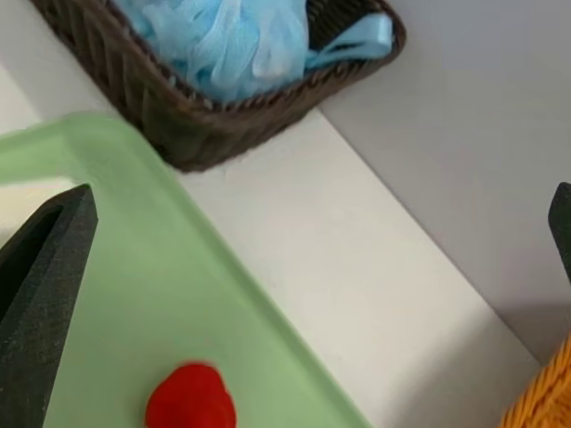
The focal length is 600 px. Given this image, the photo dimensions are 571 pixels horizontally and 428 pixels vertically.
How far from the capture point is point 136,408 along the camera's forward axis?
1.005 ft

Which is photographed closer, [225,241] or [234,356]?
[234,356]

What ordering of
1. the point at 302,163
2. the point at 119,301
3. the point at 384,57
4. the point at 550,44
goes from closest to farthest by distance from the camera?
the point at 119,301 < the point at 550,44 < the point at 384,57 < the point at 302,163

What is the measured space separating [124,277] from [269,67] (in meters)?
0.146

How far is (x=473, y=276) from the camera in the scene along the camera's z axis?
0.463 metres

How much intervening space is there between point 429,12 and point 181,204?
207mm

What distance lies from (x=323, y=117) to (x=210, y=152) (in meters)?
0.156

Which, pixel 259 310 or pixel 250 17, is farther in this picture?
pixel 259 310

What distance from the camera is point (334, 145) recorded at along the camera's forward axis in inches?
19.34

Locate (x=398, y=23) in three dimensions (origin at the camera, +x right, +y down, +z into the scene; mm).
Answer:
(77, -130, 416)

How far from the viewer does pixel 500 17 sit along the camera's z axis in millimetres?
372

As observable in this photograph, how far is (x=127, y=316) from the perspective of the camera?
33.2 centimetres

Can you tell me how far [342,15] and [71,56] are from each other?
0.194 meters

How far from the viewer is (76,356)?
308mm

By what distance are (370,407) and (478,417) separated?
8.3 cm

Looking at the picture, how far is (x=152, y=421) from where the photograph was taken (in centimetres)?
28.8

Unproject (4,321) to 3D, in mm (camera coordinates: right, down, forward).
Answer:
(-38, 15, 80)

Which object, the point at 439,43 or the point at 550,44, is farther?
the point at 439,43

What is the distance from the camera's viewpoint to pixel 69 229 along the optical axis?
103 mm

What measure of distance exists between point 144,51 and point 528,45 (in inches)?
8.91

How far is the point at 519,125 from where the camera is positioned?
1.284 ft

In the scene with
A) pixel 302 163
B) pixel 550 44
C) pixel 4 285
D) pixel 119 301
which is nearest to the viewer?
pixel 4 285

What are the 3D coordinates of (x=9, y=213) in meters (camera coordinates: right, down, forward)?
(-0.126, 0.000, 0.272)
